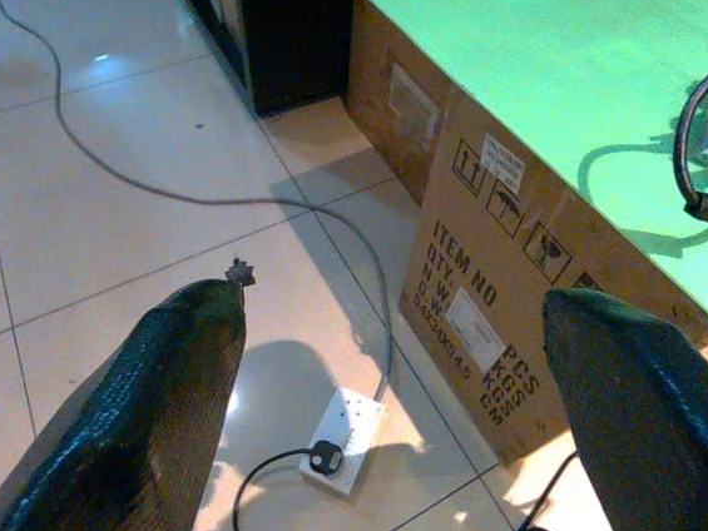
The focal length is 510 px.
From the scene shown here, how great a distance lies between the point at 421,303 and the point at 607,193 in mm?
488

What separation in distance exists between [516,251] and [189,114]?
78.2cm

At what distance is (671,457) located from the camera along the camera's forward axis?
0.063 m

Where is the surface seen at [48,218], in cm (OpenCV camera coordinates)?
(-53.4, -8.2, 88.4)

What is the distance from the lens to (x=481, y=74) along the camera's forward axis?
1.181 ft

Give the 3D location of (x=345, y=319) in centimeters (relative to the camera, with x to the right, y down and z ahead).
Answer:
(-1.4, 9.0, 84.3)

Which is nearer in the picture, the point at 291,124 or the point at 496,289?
the point at 496,289

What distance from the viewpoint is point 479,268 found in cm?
58.8

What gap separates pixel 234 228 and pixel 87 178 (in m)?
0.296

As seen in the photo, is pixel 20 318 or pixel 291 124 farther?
pixel 291 124

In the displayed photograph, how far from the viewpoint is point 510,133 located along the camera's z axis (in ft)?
1.089

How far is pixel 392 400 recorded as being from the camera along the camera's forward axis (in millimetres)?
784

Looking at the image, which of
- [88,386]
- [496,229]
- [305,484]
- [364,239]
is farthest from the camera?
[364,239]

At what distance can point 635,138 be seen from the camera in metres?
0.329

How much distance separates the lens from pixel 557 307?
9.8 centimetres

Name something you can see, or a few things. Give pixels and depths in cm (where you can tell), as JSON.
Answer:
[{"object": "grey cable", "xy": [201, 201]}, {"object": "printed brown cardboard box", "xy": [488, 278], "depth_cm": 58.0}, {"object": "white power socket block", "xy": [345, 437], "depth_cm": 71.7}]

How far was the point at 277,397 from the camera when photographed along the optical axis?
769 mm

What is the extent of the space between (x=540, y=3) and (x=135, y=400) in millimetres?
463
